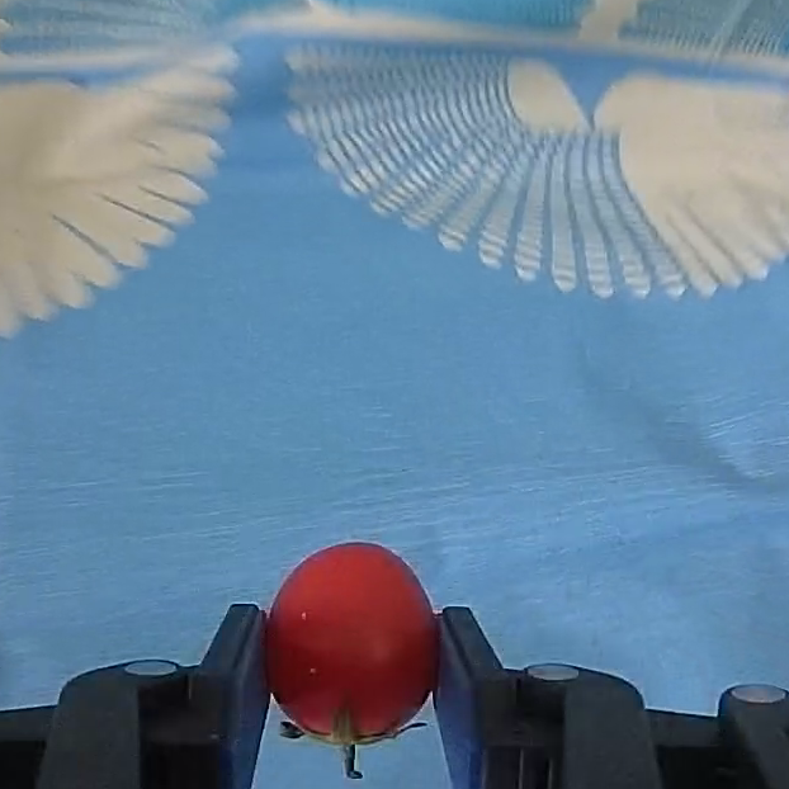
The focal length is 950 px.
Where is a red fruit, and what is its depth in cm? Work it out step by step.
Pixel: (350, 648)
Opposite edges: (285, 581), (417, 711)
Span in the image = √((417 − 285)² + (711 − 581)²) = 185 px
Actual span ≈ 2.7 cm
Distance = focal length × actual span ÷ span in the image = 950 × 2.7 ÷ 185 = 13.9 cm
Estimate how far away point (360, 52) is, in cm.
37.6
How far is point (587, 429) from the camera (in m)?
0.306
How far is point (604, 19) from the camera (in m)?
0.377
